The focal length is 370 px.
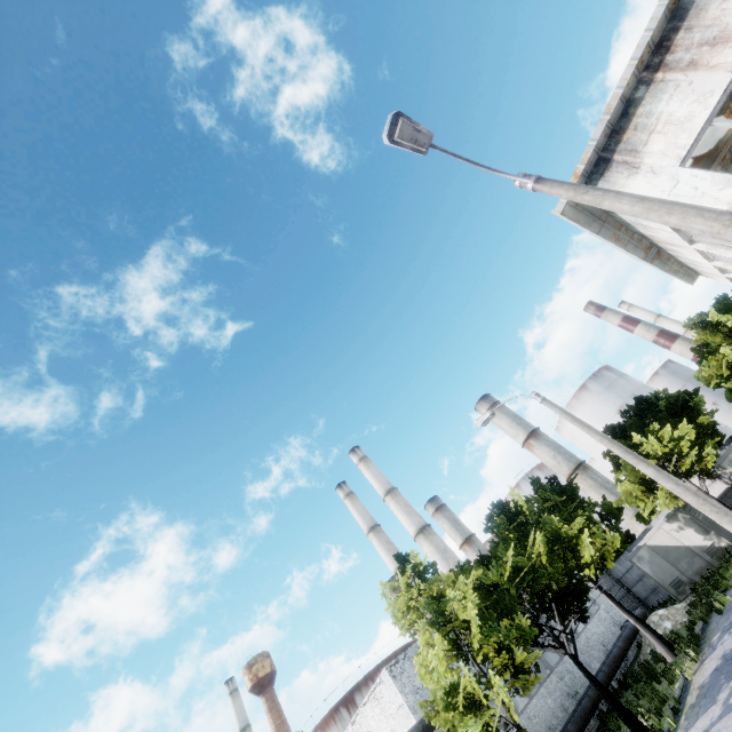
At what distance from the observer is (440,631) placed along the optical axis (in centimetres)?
1416

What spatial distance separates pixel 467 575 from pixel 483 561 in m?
1.05

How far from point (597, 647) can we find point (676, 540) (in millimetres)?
8657

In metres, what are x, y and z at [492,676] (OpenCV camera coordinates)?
(4.68, 11.50, 13.55)

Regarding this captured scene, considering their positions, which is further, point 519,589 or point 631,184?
point 519,589

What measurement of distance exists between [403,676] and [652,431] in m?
20.9

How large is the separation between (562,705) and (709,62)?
1102 inches

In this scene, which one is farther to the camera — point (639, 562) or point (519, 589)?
point (639, 562)

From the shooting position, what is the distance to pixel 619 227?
12836 millimetres

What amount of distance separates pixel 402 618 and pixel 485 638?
3443mm

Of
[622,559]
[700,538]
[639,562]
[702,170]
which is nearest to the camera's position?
[702,170]

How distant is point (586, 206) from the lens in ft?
35.1

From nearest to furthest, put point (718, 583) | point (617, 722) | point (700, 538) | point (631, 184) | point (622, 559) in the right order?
1. point (631, 184)
2. point (617, 722)
3. point (718, 583)
4. point (700, 538)
5. point (622, 559)

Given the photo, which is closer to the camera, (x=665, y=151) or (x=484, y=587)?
(x=665, y=151)

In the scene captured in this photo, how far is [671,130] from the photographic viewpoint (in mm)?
8539

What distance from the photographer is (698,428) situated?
2291cm

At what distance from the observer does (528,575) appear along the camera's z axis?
16234mm

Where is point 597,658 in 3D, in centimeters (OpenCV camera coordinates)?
(1455, 1836, 2300)

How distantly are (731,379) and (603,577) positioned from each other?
1842 cm

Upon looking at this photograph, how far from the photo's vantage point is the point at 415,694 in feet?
59.9

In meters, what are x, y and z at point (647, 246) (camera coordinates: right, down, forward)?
(12.02, -5.10, 15.61)

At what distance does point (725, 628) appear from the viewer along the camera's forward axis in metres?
15.2

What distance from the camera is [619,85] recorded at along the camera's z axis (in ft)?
29.2
